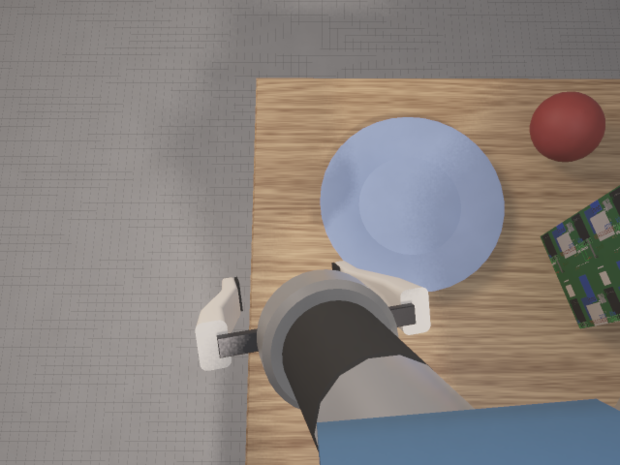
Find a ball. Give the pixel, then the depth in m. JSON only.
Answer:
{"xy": [567, 126], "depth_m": 0.524}

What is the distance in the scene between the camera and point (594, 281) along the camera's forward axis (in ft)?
1.602

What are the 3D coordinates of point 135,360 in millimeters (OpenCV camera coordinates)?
(-357, 262, 1179)

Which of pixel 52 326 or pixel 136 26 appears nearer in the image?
pixel 52 326

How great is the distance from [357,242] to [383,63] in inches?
35.76

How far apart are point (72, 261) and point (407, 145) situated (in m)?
0.903

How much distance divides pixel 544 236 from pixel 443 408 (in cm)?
42.8

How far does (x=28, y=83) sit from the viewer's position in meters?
1.338

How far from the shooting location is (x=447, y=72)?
1.346 meters

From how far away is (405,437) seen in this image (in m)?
0.137

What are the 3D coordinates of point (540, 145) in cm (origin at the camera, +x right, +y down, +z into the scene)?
(21.9, -8.3, 55.0)

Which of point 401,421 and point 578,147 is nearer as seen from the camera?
point 401,421

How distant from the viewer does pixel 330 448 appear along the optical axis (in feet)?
0.444

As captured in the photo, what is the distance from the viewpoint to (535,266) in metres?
0.554

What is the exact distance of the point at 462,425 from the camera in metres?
0.141

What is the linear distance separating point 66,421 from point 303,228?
846 mm

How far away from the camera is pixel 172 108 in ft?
4.337

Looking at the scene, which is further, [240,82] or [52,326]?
[240,82]
